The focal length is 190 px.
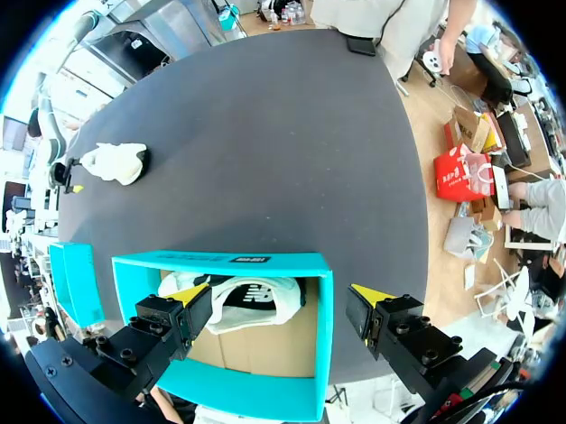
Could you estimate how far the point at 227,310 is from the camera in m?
0.28

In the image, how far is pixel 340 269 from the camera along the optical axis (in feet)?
1.07

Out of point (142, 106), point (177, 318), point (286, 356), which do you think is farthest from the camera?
point (142, 106)

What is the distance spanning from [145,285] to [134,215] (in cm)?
19.9

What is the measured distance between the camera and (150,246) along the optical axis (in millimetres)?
380

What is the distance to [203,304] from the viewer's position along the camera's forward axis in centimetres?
8.9

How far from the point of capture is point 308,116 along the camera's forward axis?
0.36 m

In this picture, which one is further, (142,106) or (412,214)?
(142,106)

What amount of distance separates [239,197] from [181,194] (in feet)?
0.46

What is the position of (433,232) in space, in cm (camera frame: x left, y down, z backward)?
(-101.3, 13.1, -98.4)

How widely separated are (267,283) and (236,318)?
90mm

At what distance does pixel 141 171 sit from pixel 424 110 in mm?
1777

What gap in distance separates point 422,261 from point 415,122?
127.4 centimetres

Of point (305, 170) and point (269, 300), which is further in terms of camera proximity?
point (305, 170)

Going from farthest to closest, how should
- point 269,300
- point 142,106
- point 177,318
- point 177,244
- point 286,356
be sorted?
point 142,106
point 177,244
point 286,356
point 269,300
point 177,318

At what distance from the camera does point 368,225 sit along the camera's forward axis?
32.6cm

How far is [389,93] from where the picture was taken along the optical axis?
0.34 m

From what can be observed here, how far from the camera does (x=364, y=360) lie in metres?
0.30

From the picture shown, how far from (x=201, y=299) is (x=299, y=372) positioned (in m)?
0.38

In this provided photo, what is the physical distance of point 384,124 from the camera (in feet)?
1.11

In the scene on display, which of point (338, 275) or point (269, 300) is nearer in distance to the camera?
point (269, 300)

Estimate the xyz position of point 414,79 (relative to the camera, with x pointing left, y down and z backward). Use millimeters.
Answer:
(-1162, -1168, -1066)

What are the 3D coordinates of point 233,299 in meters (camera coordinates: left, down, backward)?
(0.083, 0.147, -0.288)
